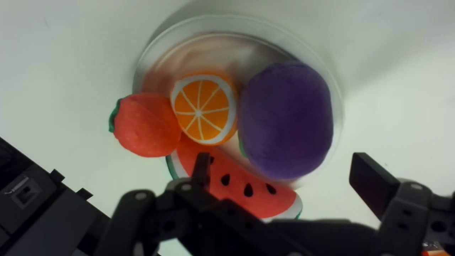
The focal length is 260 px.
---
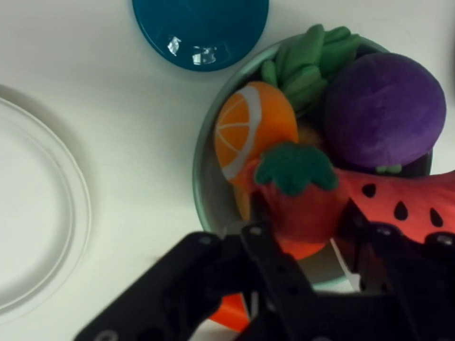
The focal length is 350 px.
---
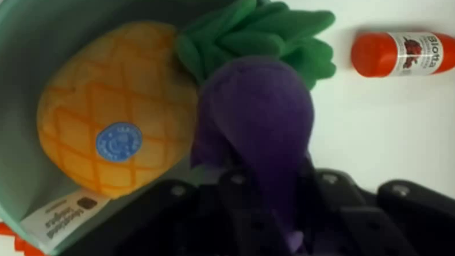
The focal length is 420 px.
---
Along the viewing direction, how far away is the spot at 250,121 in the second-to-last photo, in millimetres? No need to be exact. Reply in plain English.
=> The spot at 250,121 in the second-to-last photo sits 184 mm from the camera.
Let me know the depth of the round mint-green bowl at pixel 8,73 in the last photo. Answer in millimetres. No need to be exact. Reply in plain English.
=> The distance between the lens and the round mint-green bowl at pixel 8,73 in the last photo is 192 mm.
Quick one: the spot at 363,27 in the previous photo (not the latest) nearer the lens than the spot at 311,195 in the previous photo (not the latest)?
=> nope
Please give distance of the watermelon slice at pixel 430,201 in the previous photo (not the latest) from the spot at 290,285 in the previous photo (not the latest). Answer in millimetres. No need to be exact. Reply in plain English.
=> The actual distance between the watermelon slice at pixel 430,201 in the previous photo (not the latest) and the spot at 290,285 in the previous photo (not the latest) is close to 113 mm.
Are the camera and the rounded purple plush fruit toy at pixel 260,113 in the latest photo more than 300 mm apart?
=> nope
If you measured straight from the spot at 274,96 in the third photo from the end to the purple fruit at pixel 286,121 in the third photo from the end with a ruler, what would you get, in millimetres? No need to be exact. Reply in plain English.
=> Between the spot at 274,96 in the third photo from the end and the purple fruit at pixel 286,121 in the third photo from the end, the distance is 17 mm.
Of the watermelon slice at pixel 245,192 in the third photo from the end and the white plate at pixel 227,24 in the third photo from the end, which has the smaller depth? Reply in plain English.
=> In the comparison between the watermelon slice at pixel 245,192 in the third photo from the end and the white plate at pixel 227,24 in the third photo from the end, the closer to the camera is the white plate.
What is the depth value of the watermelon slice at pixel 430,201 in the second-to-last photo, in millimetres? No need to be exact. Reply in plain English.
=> Looking through the camera, the watermelon slice at pixel 430,201 in the second-to-last photo is about 166 mm away.
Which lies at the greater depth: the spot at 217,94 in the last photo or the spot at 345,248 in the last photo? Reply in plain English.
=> Between the spot at 217,94 in the last photo and the spot at 345,248 in the last photo, the more distant from the lens is the spot at 217,94 in the last photo.
